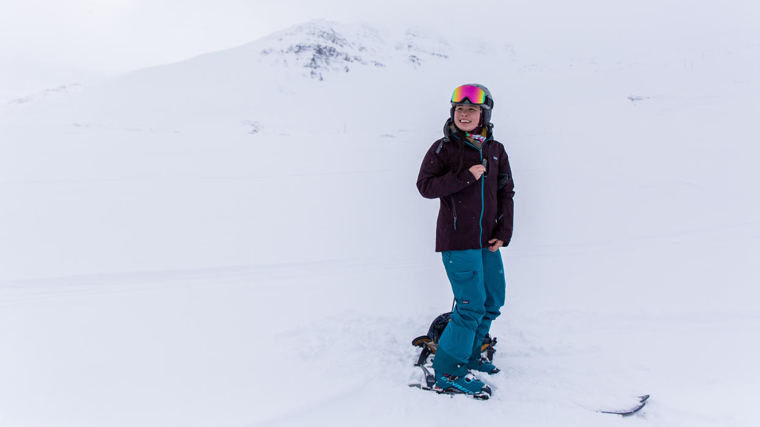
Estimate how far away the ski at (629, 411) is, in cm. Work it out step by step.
Endpoints: (599, 412), (649, 394)
Actual size ≈ 31.5 cm
Size in the image = √((649 - 599)² + (412 - 394)²) = 53 px
Focal length ≈ 410 px
Depth = focal length × actual size / size in the image = 410 × 31.5 / 53 = 243.7 cm
